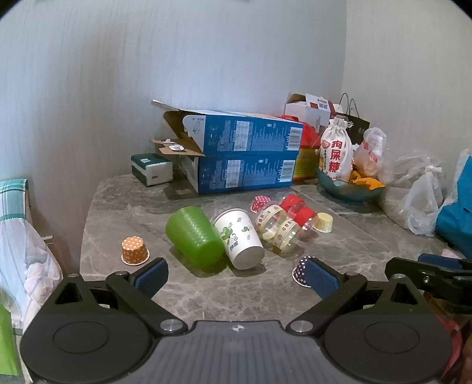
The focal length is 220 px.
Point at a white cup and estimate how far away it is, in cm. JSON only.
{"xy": [240, 239], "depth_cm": 31.1}
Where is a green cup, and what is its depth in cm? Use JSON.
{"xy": [193, 236], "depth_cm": 30.6}
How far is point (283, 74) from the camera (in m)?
0.76
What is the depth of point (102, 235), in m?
0.36
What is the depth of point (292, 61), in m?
0.75
